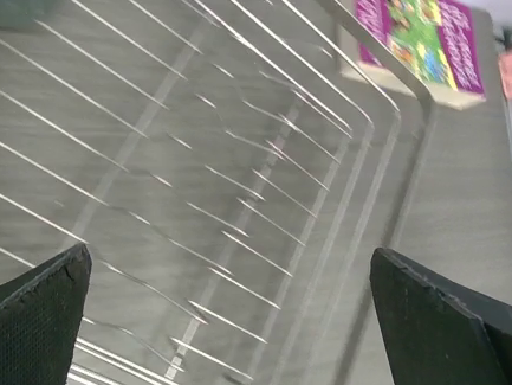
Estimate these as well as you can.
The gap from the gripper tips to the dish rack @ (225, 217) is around 10 inches.
